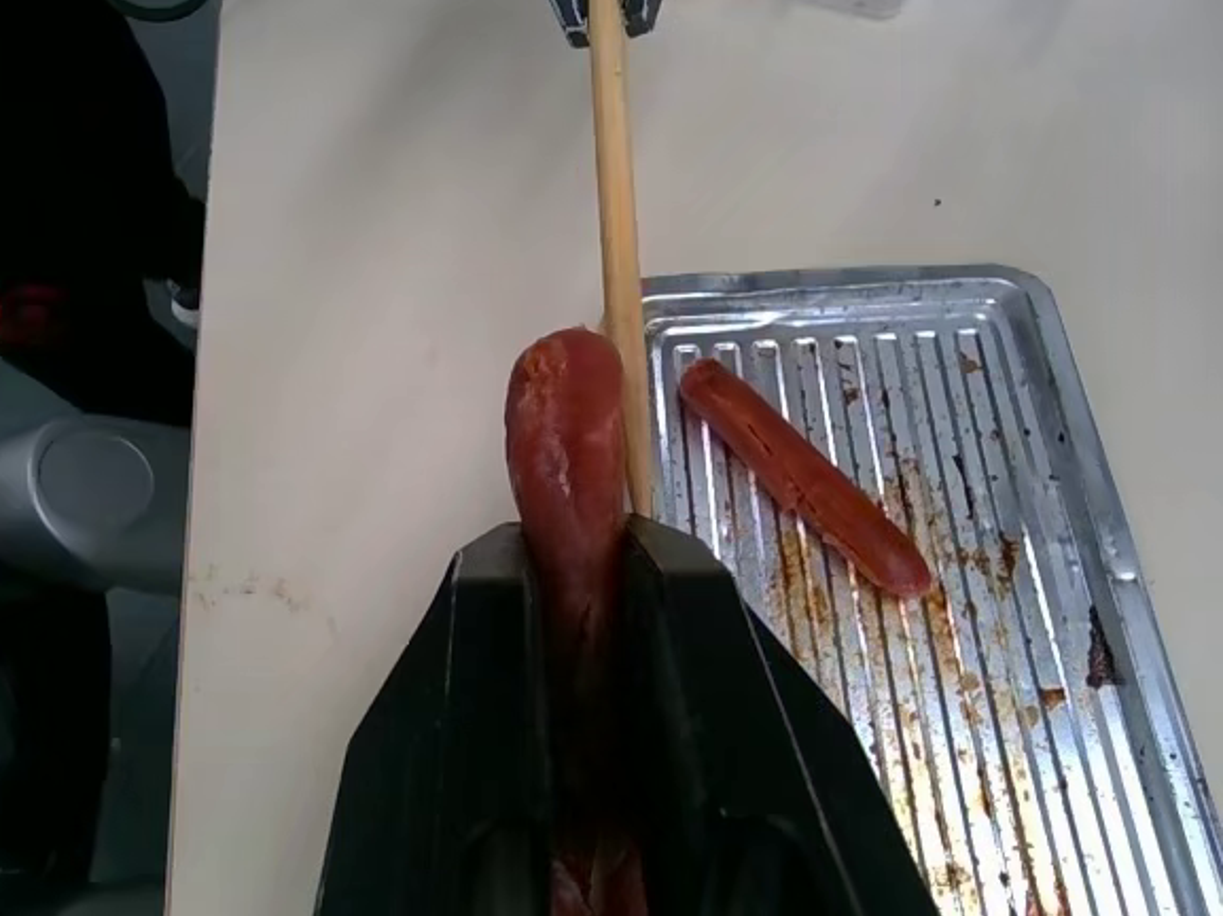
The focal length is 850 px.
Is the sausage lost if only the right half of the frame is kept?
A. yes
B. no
B

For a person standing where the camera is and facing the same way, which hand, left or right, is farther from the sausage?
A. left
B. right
A

